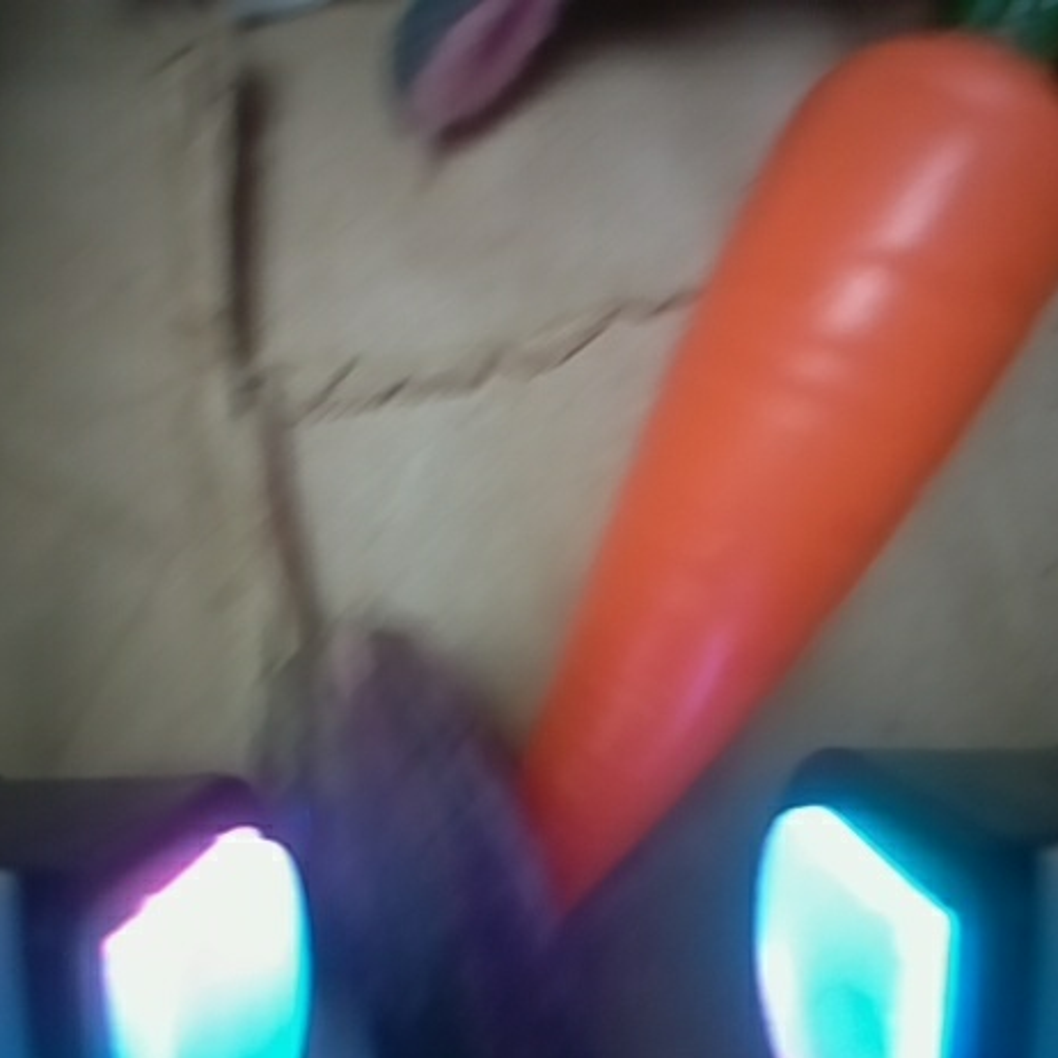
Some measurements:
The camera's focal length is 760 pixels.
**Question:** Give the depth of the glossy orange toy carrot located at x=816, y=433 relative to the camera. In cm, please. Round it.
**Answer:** 6

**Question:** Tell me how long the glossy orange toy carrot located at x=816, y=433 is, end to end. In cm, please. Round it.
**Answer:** 8

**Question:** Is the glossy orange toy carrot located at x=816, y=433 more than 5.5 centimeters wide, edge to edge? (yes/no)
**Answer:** no

